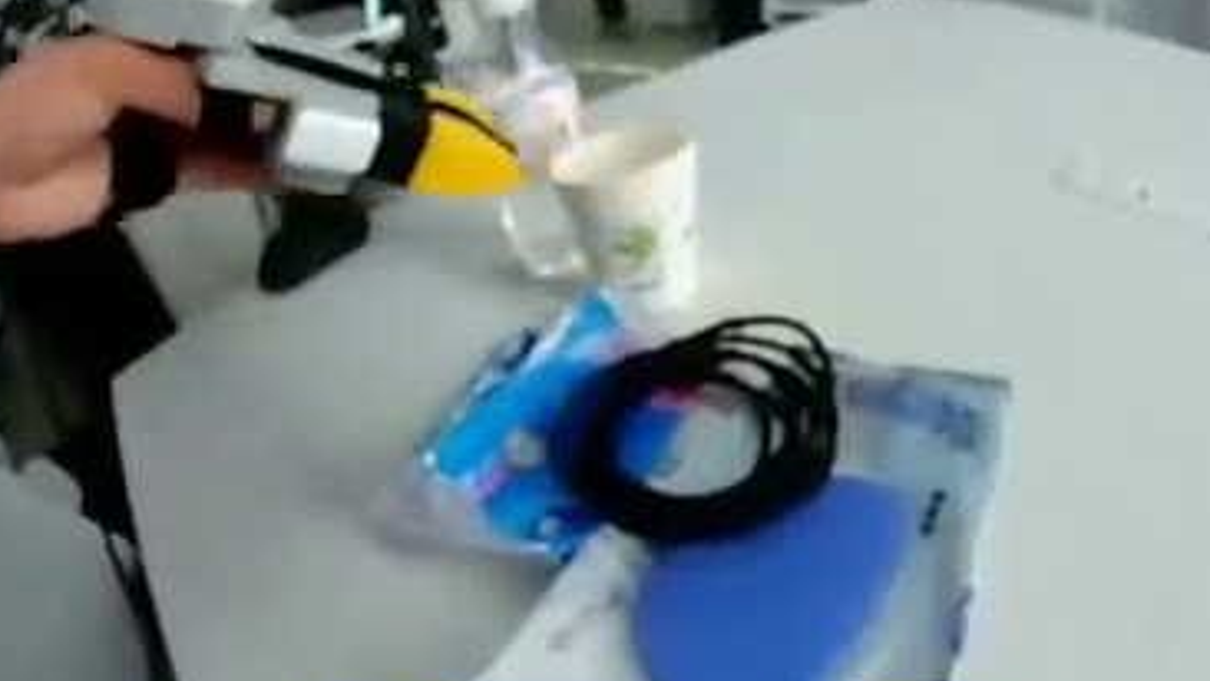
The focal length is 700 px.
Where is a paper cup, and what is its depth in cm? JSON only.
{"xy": [623, 183], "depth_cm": 31.3}
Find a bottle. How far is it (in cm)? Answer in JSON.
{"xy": [527, 90], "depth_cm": 34.2}
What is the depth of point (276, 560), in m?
0.278
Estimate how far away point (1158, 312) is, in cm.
29.0
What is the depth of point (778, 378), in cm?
27.8
